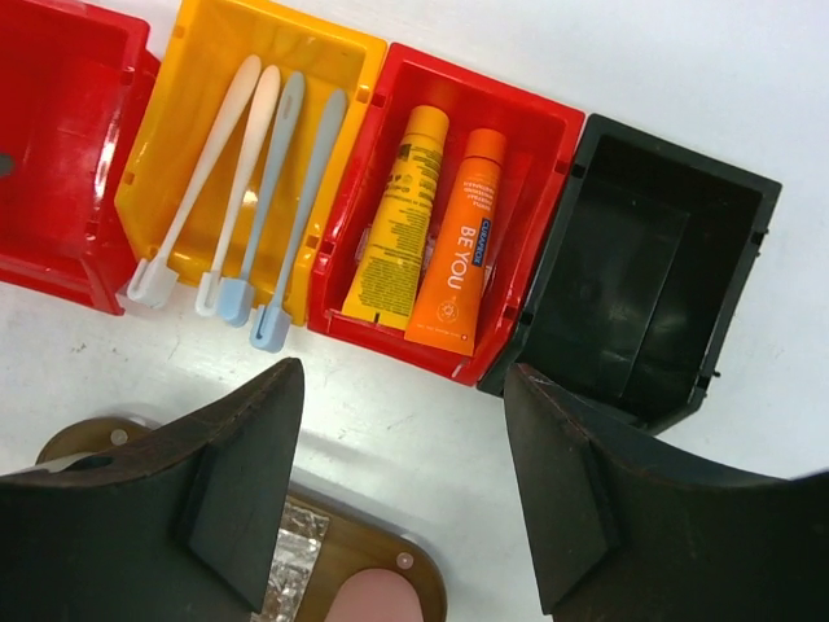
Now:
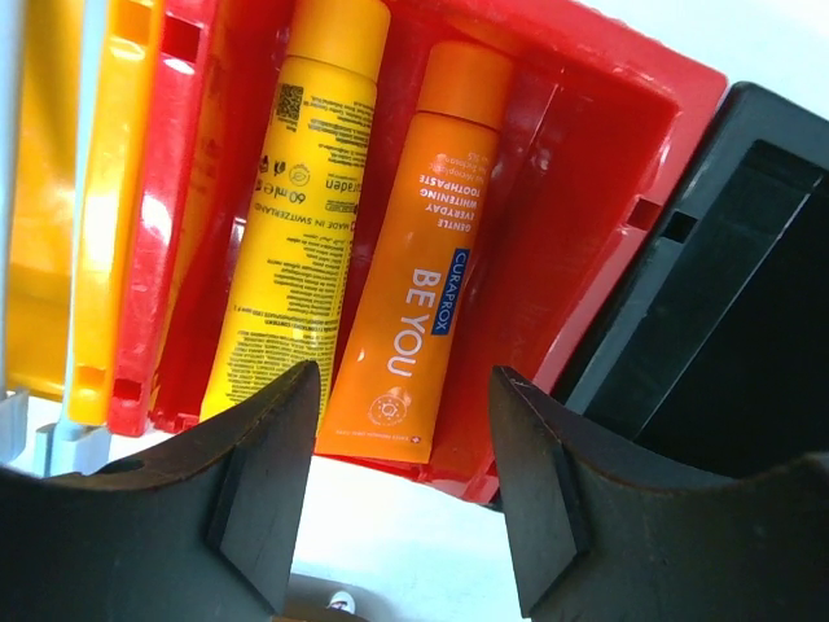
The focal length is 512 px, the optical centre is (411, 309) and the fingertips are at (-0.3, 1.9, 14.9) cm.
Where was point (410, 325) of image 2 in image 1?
[460, 257]
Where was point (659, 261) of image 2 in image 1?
[572, 187]
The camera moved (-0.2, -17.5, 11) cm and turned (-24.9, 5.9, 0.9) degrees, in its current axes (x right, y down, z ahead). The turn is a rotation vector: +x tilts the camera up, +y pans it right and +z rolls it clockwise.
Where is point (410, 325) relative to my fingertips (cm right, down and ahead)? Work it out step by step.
Match in image 1: (460, 257)
Lens distortion: small
With the camera's turn undone = (460, 257) rotated by (24.9, -5.9, -0.9) degrees = (407, 5)
Shift in y = 5 - 325 = -320 px
Pixels from centre = 5 - 309 = -304 px
Depth = (focal length · move down - pixels from centre · move ahead) / shift = (512 · (-17.5) - (-304) · 11) / (-320) = (-8960 - (-3344)) / (-320) = -5616 / (-320) = 17.6 cm
Right of the camera = (x - centre x) · depth / focal length = (410 - 411) · 17.6 / 512 = 0.0 cm
Down from the camera = (y - centre y) · depth / focal length = (325 - 309) · 17.6 / 512 = 0.6 cm
From the fingertips = (right, down, depth) - fingertips = (0.0, 0.6, 17.6) - (-0.3, 1.9, 14.9) = (0.3, -1.3, 2.7) cm
Would closing now pinch that exact spot? no
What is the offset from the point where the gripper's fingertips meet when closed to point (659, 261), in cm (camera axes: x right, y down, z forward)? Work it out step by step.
Match in image 1: (572, 187)
Lens distortion: small
With the camera's turn undone = (572, 187) rotated by (24.9, -5.9, -0.9) degrees = (541, -89)
Shift in y = -89 - 261 = -350 px
Pixels from centre = -89 - 309 = -398 px
Depth = (focal length · move down - pixels from centre · move ahead) / shift = (512 · (-17.5) - (-398) · 11) / (-350) = (-8960 - (-4378)) / (-350) = -4582 / (-350) = 13.1 cm
Right of the camera = (x - centre x) · depth / focal length = (659 - 411) · 13.1 / 512 = 6.3 cm
Down from the camera = (y - centre y) · depth / focal length = (261 - 309) · 13.1 / 512 = -1.2 cm
From the fingertips = (right, down, depth) - fingertips = (6.3, -1.2, 13.1) - (-0.3, 1.9, 14.9) = (6.6, -3.1, -1.8) cm
Would closing now pinch that exact spot? no
